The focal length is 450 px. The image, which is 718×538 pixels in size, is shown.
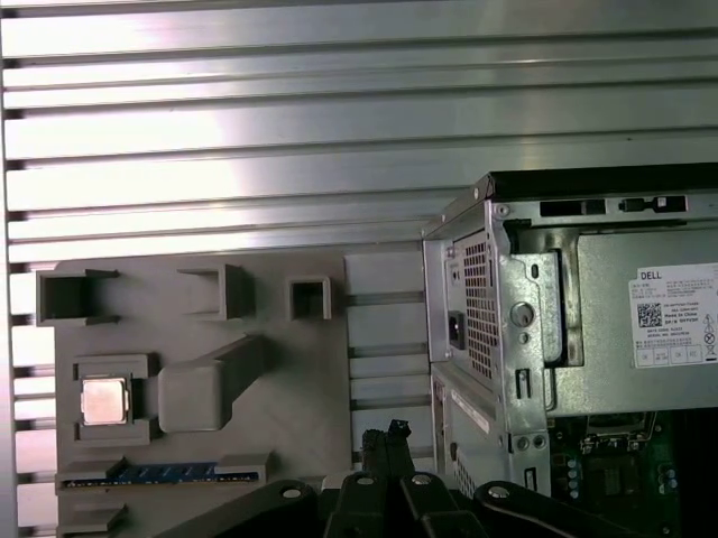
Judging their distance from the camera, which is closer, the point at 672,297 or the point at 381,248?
the point at 672,297

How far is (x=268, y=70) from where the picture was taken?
348 millimetres

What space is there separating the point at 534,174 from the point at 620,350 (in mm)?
83

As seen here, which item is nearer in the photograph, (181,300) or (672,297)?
(672,297)

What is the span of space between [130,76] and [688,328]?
39.9 cm

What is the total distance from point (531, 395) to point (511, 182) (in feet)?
0.27

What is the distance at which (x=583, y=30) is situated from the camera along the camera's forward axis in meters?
0.35

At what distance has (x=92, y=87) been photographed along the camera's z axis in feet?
1.13

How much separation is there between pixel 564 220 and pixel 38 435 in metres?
0.39

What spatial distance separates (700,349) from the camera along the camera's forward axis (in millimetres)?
187

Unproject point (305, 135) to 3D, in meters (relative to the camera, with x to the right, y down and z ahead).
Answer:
(-0.040, -0.109, 0.347)

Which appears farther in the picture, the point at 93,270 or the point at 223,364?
the point at 93,270

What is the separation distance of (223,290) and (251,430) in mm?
113

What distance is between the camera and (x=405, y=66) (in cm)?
35.0

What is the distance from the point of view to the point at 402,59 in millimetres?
350

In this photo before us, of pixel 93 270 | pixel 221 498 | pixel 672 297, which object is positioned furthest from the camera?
pixel 221 498

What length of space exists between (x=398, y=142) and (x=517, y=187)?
0.19 m

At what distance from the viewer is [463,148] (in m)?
0.35

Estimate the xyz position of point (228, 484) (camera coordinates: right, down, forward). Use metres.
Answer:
(-0.090, 0.146, 0.307)

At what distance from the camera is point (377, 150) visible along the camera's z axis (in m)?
0.35

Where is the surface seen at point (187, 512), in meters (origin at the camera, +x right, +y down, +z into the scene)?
(-0.126, 0.177, 0.328)

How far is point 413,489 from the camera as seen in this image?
10.7cm

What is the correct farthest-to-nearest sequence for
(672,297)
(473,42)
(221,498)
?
(473,42), (221,498), (672,297)
